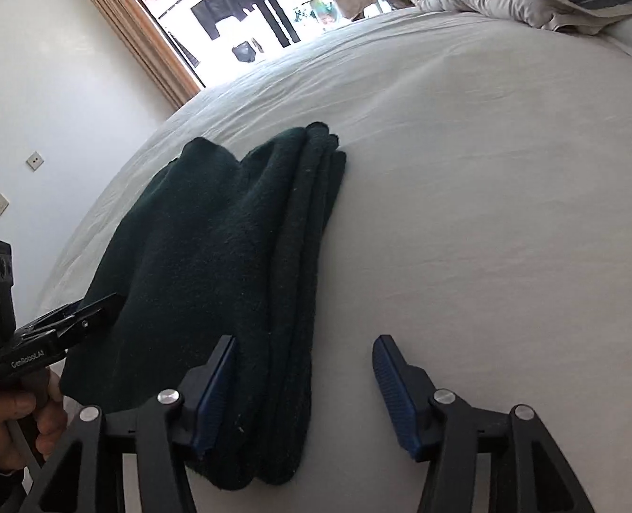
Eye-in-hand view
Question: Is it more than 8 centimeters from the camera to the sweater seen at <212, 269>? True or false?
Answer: true

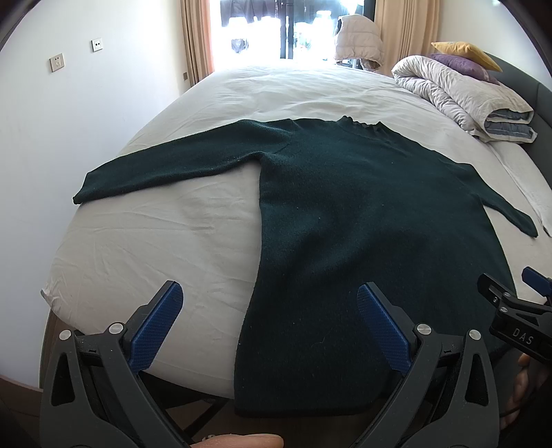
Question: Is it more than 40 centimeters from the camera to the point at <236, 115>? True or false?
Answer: true

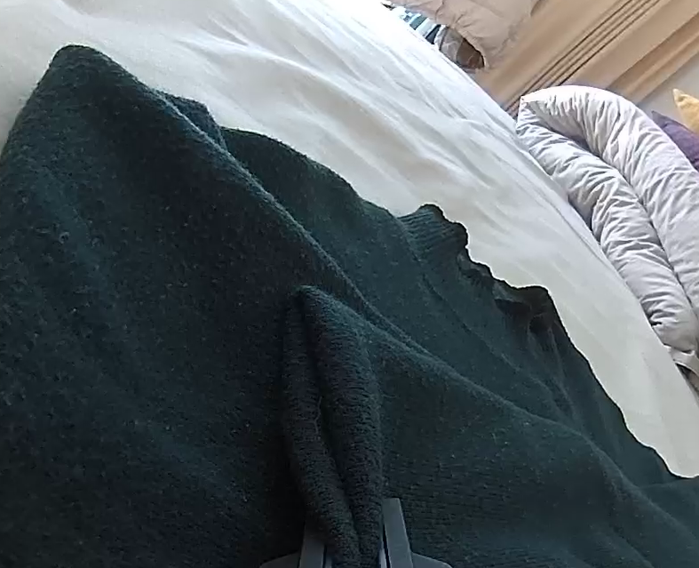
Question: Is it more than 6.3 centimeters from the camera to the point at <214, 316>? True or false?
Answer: true

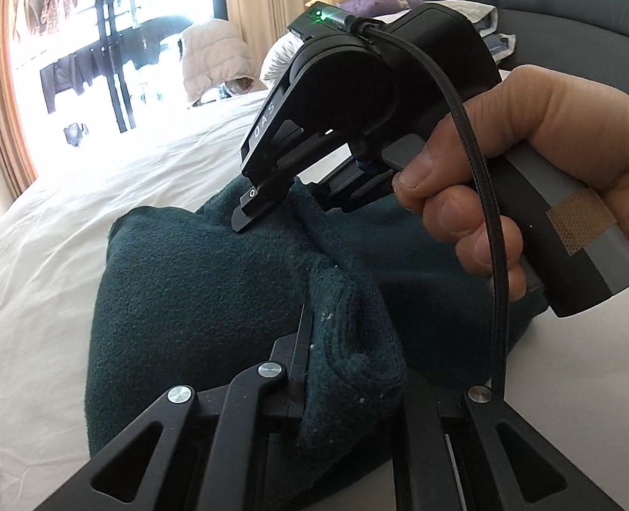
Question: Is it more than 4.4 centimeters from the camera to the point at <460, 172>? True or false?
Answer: true

